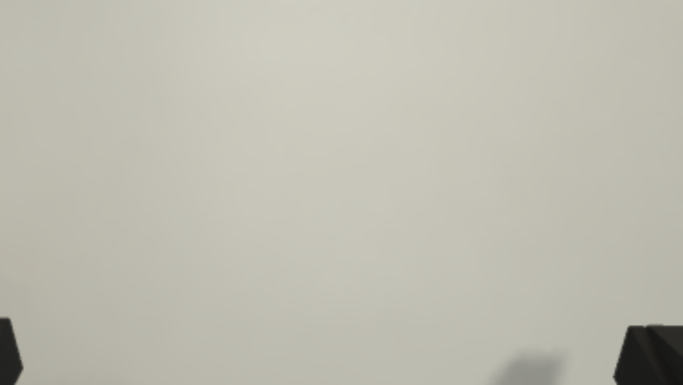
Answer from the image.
Could you estimate how far point (610, 114) is from the camera?
A) 165 millimetres
B) 98 millimetres
Answer:
B)
Could you estimate how far point (315, 11) is from the camera?
A) 88 millimetres
B) 49 millimetres
Answer:
A)
Could you estimate how far point (144, 313) is from the camera?
A) 27 millimetres
B) 55 millimetres
C) 110 millimetres
D) 223 millimetres
Answer:
C)
Could you estimate how far point (430, 333) is from the camera?
A) 78 millimetres
B) 116 millimetres
Answer:
B)
Could you estimate how far point (236, 180) is from the camera?
A) 168 millimetres
B) 99 millimetres
Answer:
B)
